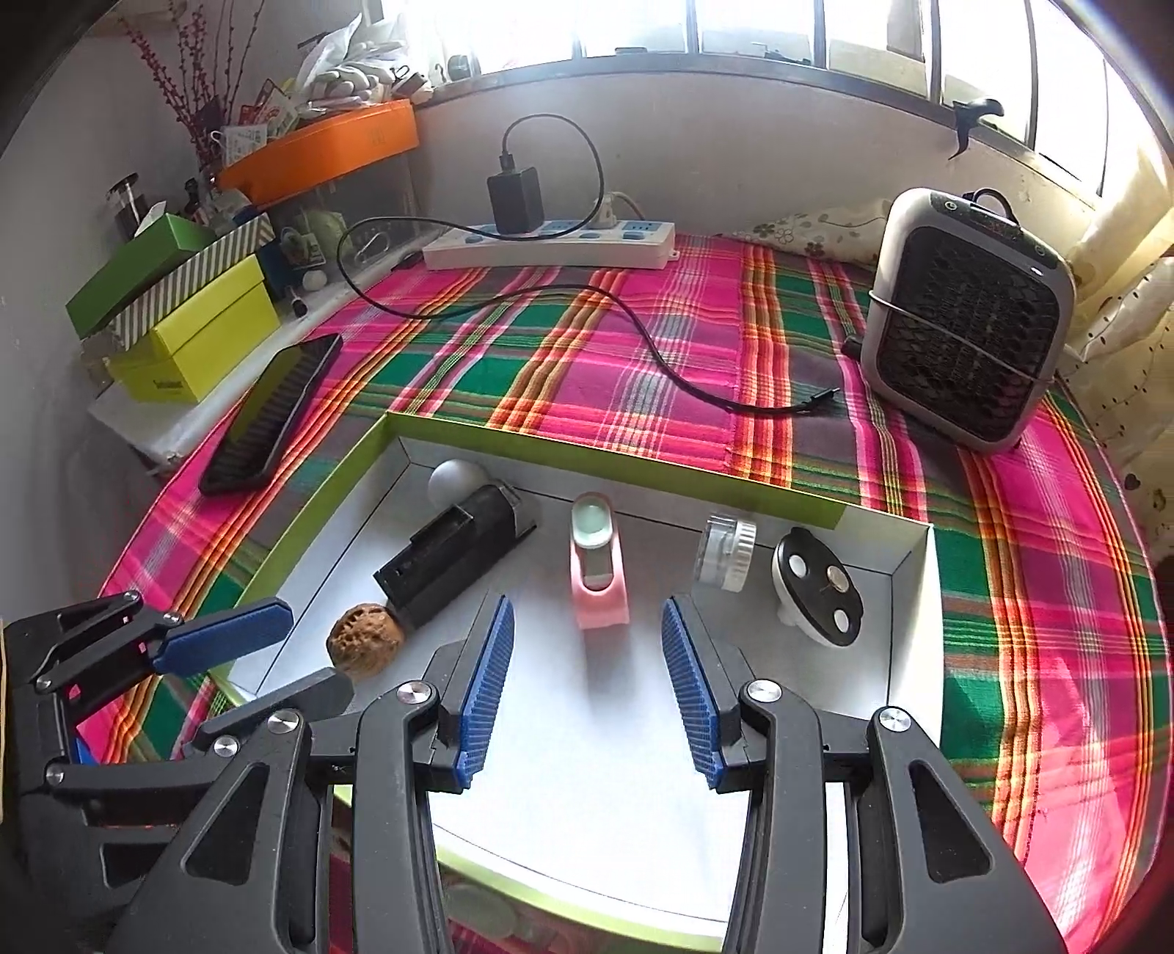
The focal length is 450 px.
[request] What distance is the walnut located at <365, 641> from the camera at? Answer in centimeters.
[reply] 13 cm
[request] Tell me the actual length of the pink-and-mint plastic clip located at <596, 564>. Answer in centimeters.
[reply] 5 cm
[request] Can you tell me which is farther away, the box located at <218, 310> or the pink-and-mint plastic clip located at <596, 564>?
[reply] The box
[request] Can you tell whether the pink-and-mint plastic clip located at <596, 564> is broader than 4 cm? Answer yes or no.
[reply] No
